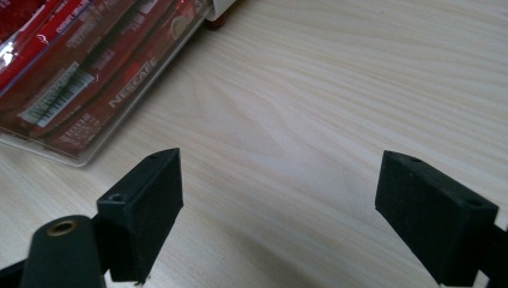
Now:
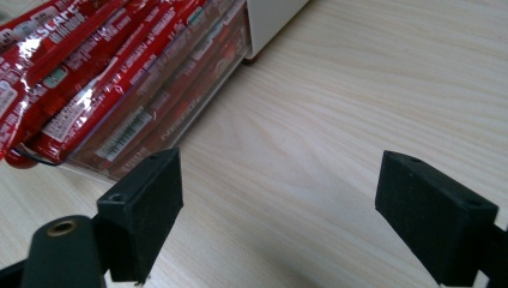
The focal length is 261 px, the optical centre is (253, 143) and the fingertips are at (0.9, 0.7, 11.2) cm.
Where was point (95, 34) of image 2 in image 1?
out of view
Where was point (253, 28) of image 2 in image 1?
out of view
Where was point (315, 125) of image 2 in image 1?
[284, 90]
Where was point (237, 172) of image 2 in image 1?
[199, 141]
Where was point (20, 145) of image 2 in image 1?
out of view
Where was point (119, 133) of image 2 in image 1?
[49, 94]
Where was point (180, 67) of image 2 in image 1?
[125, 21]
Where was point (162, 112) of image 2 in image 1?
[106, 72]
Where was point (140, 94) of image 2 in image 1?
[72, 46]
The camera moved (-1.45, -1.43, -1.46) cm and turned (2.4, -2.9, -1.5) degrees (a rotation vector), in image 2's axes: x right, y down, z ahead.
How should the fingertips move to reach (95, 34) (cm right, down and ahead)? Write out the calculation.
In image 1: out of view, so can't triangulate
Depth ~ 14.2 cm
Right of the camera = (x - centre x) * depth / focal length = (95 - 253) * 14.2 / 261 = -8.6 cm
Down from the camera = (y - centre y) * depth / focal length = (34 - 143) * 14.2 / 261 = -5.9 cm
Offset = (right, down, depth) - fingertips = (-8.6, -5.9, 14.2) - (0.9, 0.7, 11.2) = (-9.5, -6.6, 3.0) cm
If I closed now, would that point be between the fingertips? no
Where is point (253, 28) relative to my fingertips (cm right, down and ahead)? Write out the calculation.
In image 1: out of view, so can't triangulate
Depth ~ 18.3 cm
Right of the camera = (x - centre x) * depth / focal length = (253 - 253) * 18.3 / 261 = 0.0 cm
Down from the camera = (y - centre y) * depth / focal length = (28 - 143) * 18.3 / 261 = -8.1 cm
Offset = (right, down, depth) - fingertips = (0.0, -8.1, 18.3) - (0.9, 0.7, 11.2) = (-0.9, -8.8, 7.1) cm
If I closed now, would that point be between the fingertips? no
